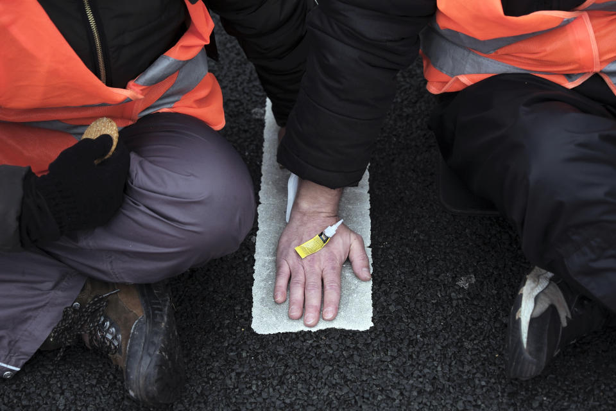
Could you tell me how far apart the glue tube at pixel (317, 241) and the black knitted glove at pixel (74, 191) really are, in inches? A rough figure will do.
Straight line: 15 in.
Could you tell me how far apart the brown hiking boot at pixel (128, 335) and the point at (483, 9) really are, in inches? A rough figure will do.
Straight line: 24 in.
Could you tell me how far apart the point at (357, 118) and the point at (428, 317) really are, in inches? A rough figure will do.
Straight line: 12 in.
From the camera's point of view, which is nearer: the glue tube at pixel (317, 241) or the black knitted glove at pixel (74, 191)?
The closer one is the black knitted glove.
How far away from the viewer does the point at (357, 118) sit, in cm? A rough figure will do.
Approximately 117 cm.
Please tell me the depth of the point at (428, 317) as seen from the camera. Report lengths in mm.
I'd estimate 1231 mm.
